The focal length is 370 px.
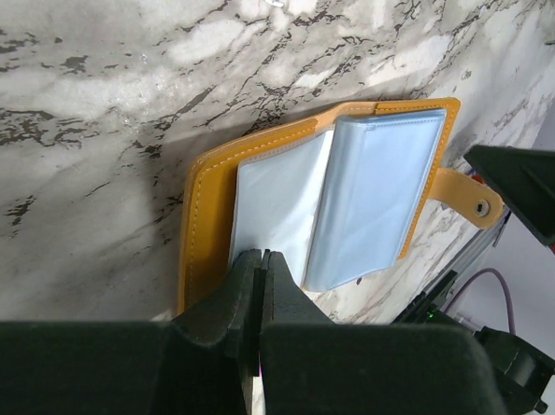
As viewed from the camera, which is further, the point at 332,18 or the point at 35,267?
the point at 332,18

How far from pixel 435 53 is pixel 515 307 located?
697 millimetres

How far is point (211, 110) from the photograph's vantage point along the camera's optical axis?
4.35 inches

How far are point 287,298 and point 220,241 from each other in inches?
1.64

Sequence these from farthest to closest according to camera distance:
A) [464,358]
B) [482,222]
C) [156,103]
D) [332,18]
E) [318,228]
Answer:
1. [482,222]
2. [318,228]
3. [332,18]
4. [156,103]
5. [464,358]

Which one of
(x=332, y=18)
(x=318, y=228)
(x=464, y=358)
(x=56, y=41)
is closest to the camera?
(x=464, y=358)

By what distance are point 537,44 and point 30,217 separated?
0.409 m

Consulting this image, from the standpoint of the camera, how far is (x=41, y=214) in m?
0.088

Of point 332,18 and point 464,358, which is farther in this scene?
point 332,18

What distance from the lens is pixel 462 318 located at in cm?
79.1

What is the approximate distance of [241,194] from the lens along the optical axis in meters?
0.119

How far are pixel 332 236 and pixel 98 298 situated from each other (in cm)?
10.3

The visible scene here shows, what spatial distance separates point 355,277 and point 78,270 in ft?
0.481

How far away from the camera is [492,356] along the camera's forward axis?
41.0 cm

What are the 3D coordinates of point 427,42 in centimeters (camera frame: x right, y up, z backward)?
(7.6, 8.3, -18.4)

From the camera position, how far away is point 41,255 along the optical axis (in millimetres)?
93

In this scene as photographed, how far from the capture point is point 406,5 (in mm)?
157

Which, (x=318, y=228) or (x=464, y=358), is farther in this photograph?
(x=318, y=228)

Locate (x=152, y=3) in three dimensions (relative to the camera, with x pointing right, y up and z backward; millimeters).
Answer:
(-29, 48, -85)

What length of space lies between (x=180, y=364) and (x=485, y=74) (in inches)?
11.78

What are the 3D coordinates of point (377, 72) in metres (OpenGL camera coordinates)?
(0.045, 0.061, -0.164)

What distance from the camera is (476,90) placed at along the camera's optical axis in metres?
0.267

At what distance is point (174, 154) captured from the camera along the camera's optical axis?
0.354 feet
